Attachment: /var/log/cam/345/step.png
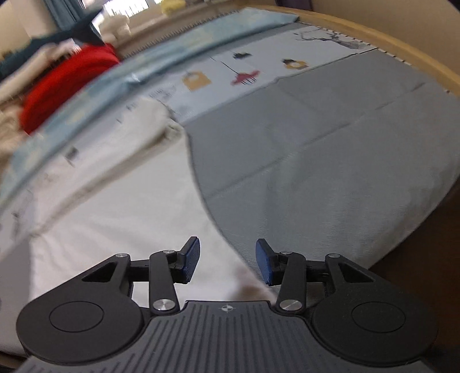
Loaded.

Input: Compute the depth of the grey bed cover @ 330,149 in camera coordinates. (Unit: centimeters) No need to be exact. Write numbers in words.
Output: twenty-eight centimetres
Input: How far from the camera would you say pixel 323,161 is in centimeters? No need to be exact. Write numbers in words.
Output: twenty-seven centimetres
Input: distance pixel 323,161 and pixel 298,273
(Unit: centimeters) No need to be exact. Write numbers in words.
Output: twenty-three centimetres
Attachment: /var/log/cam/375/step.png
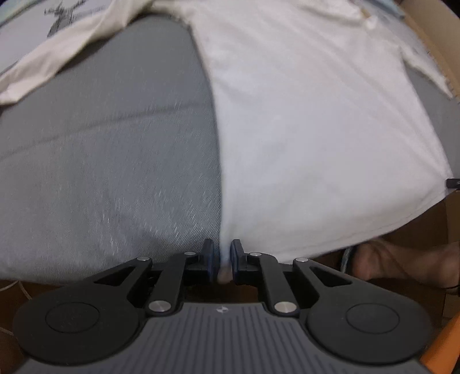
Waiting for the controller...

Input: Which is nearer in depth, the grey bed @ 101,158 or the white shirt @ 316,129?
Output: the grey bed
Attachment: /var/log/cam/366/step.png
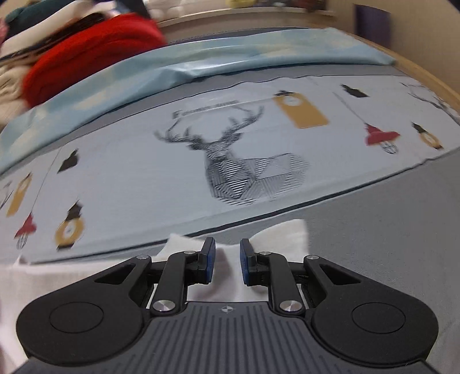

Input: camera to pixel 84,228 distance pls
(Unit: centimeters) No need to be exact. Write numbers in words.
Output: twenty-three centimetres
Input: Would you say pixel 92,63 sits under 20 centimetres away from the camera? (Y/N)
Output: N
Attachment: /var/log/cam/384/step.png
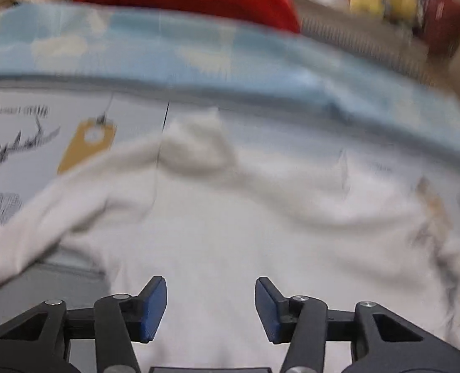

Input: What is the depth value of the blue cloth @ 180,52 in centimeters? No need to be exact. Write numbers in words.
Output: fifty-nine centimetres
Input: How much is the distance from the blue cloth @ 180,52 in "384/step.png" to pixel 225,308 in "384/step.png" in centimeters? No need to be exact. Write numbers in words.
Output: fifty-one centimetres
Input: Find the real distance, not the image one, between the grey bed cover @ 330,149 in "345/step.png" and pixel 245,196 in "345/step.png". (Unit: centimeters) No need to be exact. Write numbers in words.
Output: fourteen centimetres
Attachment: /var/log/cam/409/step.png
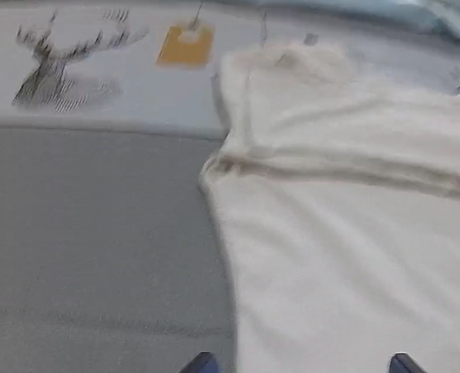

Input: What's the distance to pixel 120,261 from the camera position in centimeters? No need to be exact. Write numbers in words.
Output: thirty centimetres
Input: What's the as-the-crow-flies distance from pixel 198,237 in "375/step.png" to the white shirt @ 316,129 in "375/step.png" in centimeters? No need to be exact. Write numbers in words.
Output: fifteen centimetres
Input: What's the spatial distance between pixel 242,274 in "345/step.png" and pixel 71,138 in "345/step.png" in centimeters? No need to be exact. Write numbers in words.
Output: seventy-nine centimetres
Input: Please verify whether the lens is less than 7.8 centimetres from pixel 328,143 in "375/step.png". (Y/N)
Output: N
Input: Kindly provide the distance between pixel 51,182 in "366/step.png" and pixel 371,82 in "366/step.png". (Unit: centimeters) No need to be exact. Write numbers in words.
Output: seventy-five centimetres
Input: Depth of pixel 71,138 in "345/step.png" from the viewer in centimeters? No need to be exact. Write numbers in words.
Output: sixty-four centimetres
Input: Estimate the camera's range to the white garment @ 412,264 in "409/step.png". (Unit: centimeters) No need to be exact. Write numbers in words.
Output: thirty-two centimetres
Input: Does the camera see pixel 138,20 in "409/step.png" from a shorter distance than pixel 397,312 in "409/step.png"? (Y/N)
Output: N
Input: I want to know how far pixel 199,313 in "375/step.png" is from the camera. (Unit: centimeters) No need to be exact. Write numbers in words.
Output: six centimetres
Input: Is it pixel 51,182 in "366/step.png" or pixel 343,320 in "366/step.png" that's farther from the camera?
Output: pixel 51,182 in "366/step.png"
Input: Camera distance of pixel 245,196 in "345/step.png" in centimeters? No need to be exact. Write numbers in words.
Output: twenty-seven centimetres
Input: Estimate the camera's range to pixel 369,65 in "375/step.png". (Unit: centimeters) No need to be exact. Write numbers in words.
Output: twenty-five centimetres
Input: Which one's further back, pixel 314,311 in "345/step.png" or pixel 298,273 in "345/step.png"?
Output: pixel 298,273 in "345/step.png"
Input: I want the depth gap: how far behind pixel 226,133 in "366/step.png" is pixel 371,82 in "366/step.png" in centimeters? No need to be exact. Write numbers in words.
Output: nine centimetres
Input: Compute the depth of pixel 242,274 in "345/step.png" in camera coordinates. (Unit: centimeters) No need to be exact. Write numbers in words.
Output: twenty-two centimetres
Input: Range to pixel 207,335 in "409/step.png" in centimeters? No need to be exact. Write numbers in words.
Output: twenty-six centimetres
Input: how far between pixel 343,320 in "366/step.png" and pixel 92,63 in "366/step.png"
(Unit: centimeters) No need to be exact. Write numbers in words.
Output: seventy-nine centimetres
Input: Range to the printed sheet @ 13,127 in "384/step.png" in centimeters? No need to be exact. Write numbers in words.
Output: thirty-eight centimetres
